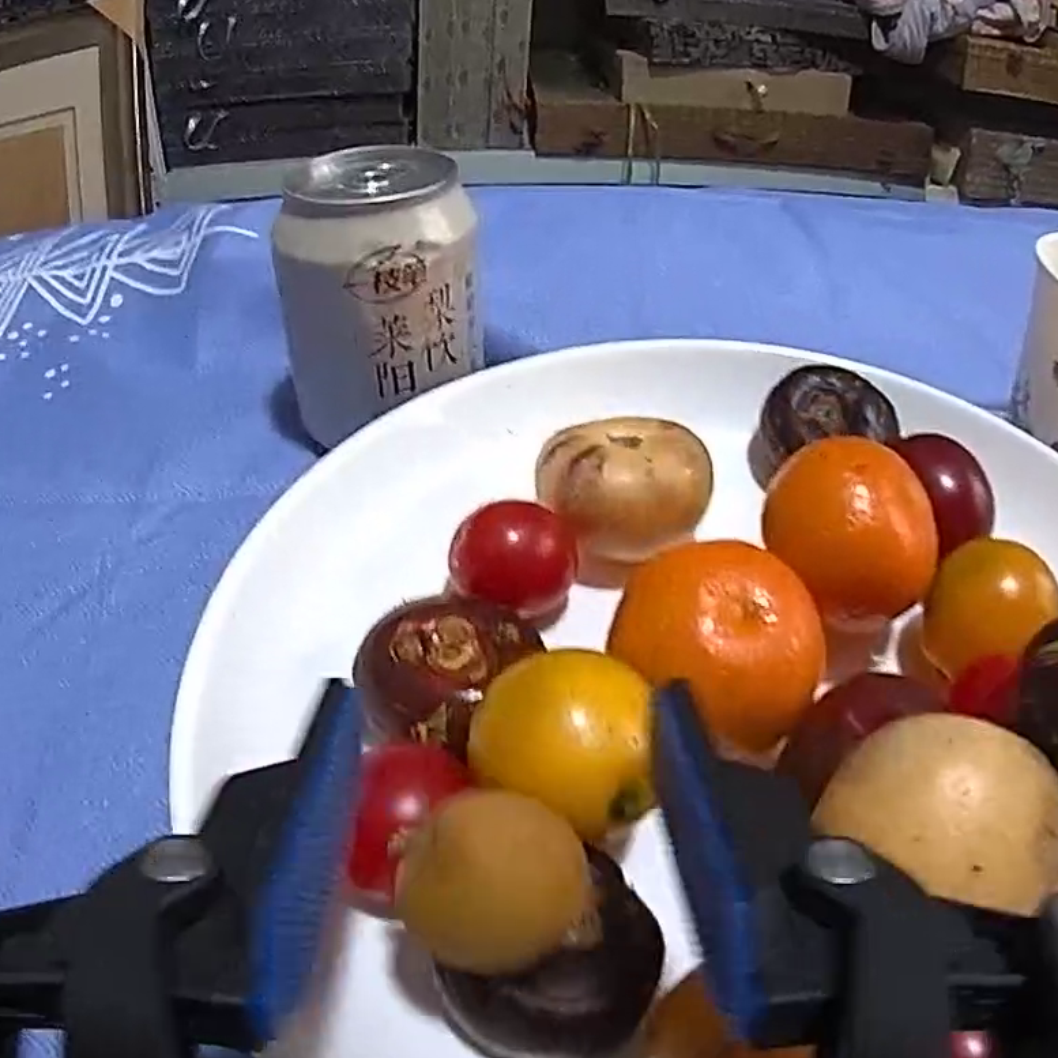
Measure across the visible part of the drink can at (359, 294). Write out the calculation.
Physical size ≈ 5.9 cm
Edges: (281, 306), (476, 277)
Size in the image = sqrt((476 - 281)^2 + (306 - 277)^2) = 197 px
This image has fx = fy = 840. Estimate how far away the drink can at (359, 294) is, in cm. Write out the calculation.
Depth = focal length * physical size / size in the image = 840 * 5.9 / 197 = 25.2 cm
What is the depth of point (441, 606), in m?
0.182
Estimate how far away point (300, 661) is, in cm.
18.1
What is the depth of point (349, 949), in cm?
13.5
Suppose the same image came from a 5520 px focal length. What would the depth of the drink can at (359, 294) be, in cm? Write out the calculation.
Depth = focal length * physical size / size in the image = 5520 * 5.9 / 197 = 165.3 cm
